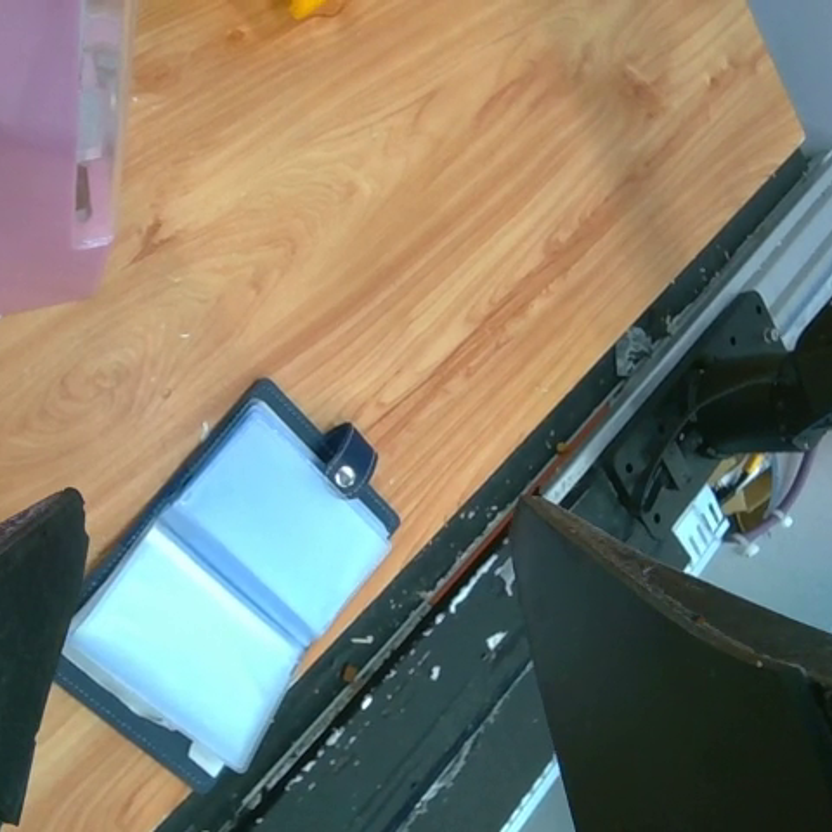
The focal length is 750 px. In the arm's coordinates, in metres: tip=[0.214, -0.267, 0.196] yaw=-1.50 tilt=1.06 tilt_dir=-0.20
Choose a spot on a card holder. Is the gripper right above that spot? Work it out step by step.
Card holder: at (227, 579)
Going straight down, the gripper lands at: (101, 505)
Error right in the picture ≈ 0.053 m
Error up in the picture ≈ -0.032 m
Picture right, in the arm's axes = (cos(yaw), sin(yaw)) = (cos(-1.50), sin(-1.50)) = (0.071, -0.997)
Picture up, in the arm's axes = (-sin(yaw), cos(yaw)) = (0.997, 0.071)
Move = error right · picture right + error up · picture up = 0.053 · (0.071, -0.997) + (-0.032) · (0.997, 0.071) = (-0.028, -0.055) m
Target = tip + move = (0.214, -0.267) + (-0.028, -0.055) = (0.186, -0.322) m
Distance to move = √((-0.028)² + (-0.055)²) = 0.062 m
Lined up (within 0.02 m)? 0.062 ≥ 0.02, so no
